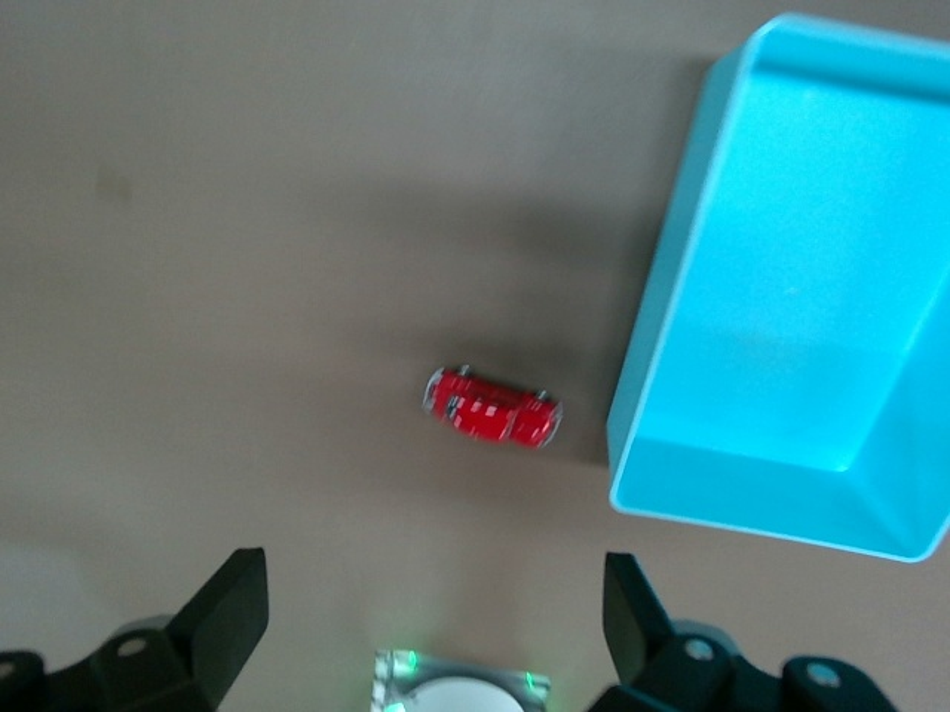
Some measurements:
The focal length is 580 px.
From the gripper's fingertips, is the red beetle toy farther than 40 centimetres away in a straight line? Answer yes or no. no
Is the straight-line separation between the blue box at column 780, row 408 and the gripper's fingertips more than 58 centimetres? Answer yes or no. no
